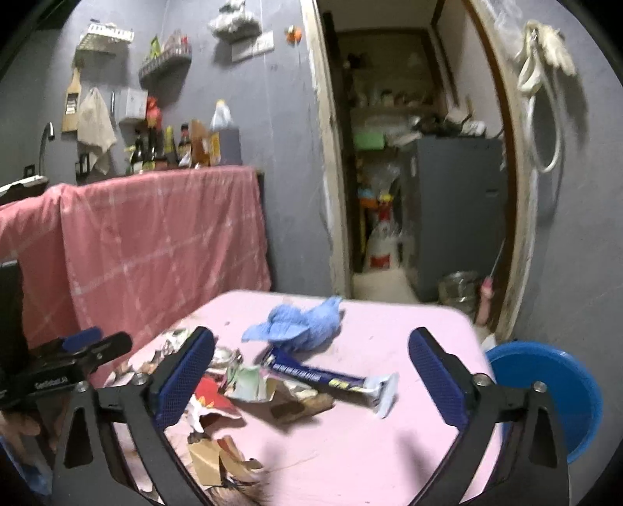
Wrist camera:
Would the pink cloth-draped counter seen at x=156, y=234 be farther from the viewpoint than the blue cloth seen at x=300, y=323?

yes

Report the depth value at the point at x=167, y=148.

72.2 cm

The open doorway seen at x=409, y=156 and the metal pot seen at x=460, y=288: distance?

71.4 cm

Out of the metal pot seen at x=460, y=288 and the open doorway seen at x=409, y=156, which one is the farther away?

the open doorway

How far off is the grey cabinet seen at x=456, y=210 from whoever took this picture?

97.5 cm

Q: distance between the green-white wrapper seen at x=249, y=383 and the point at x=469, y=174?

120.3 cm

